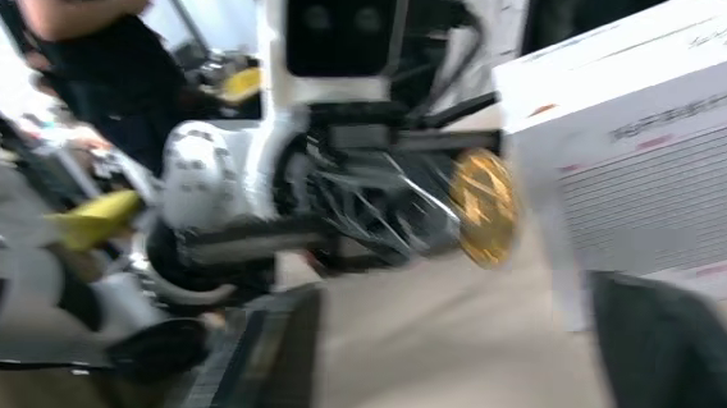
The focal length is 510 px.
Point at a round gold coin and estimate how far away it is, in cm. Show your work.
Location: (481, 189)
Edge pixels: (474, 149), (497, 263)
Apparent span = √((497 − 474)² + (263 − 149)²) = 116 px
True span ≈ 2.4 cm
Distance from the camera = focal length × true span / apparent span = 510 × 2.4 / 116 = 10.6 cm
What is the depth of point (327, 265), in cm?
18.3
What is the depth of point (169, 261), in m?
0.319
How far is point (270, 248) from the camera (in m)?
0.174
